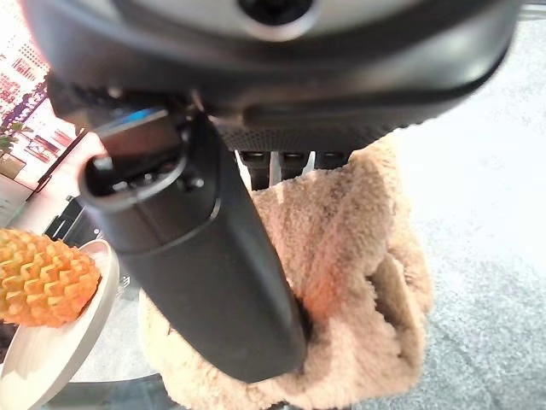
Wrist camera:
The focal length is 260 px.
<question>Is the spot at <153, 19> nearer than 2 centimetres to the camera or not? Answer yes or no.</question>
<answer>no</answer>
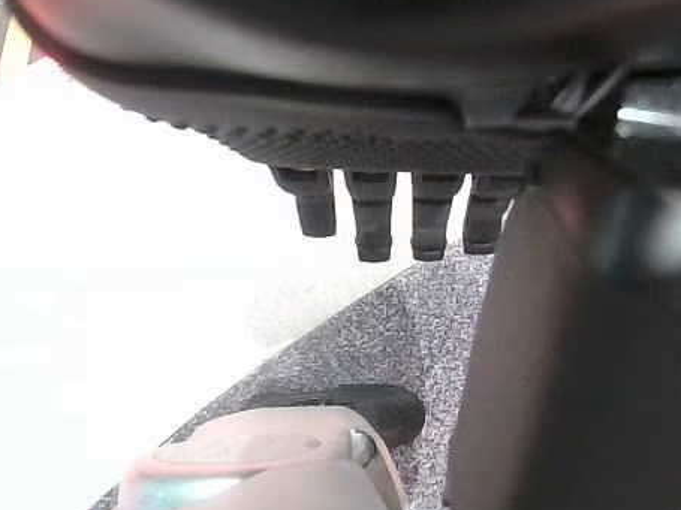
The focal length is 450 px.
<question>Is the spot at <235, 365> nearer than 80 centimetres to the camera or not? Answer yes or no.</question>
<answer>yes</answer>
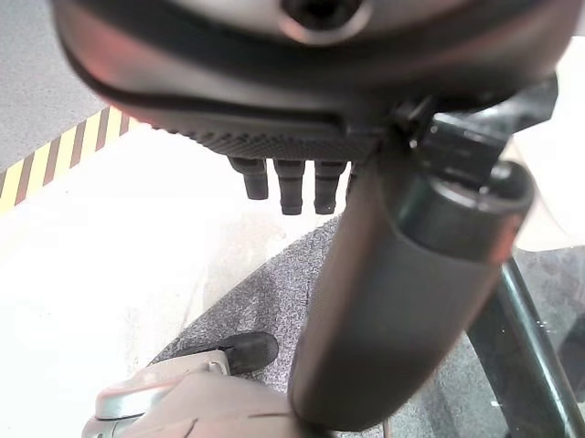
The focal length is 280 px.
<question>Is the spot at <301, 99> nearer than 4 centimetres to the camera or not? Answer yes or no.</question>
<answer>no</answer>
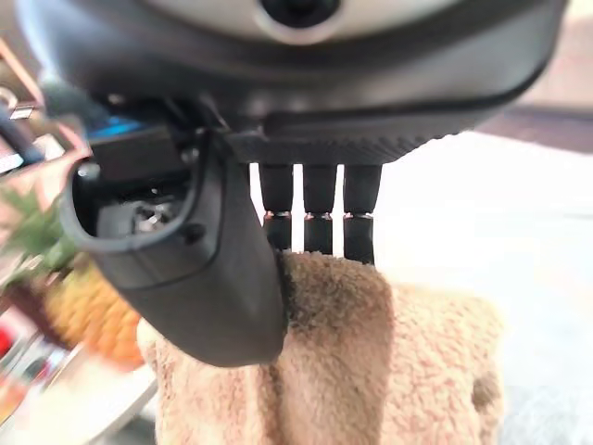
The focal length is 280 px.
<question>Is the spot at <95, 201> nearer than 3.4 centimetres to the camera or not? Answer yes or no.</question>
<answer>no</answer>
